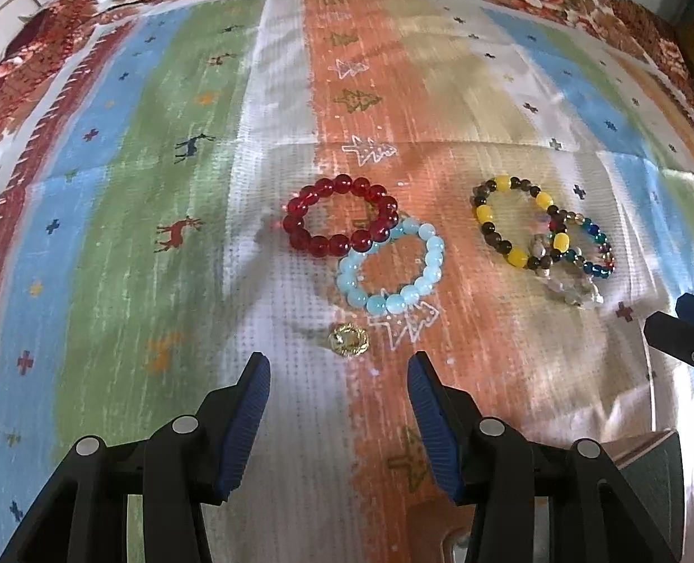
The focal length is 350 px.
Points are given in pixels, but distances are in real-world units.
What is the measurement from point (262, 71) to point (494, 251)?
0.284 m

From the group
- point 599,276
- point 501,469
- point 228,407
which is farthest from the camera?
point 599,276

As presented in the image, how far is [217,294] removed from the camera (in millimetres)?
195

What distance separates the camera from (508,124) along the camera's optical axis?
0.283 m

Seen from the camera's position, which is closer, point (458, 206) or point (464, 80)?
point (458, 206)

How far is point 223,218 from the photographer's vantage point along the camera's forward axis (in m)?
0.218

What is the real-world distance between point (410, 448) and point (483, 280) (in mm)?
116

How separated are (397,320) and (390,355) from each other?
22 mm

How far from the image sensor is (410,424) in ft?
0.567

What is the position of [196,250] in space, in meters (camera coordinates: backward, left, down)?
(-0.207, 0.097, -0.020)

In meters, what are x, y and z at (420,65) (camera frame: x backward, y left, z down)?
(-0.320, -0.082, -0.239)

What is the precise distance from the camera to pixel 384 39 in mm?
343

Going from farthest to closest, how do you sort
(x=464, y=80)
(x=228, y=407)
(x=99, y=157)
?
1. (x=464, y=80)
2. (x=99, y=157)
3. (x=228, y=407)

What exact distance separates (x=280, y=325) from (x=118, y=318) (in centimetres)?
10.8

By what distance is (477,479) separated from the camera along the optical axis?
0.210ft

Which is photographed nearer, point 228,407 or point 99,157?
point 228,407

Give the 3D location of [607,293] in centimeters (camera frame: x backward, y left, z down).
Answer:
(-21.4, -20.5, 1.0)

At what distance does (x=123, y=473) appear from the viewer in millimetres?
60

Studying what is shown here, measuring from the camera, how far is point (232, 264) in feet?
0.669

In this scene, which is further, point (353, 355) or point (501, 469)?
point (353, 355)

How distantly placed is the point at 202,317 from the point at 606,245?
1.016ft

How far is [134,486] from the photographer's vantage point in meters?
0.061

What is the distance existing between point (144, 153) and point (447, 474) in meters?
0.306
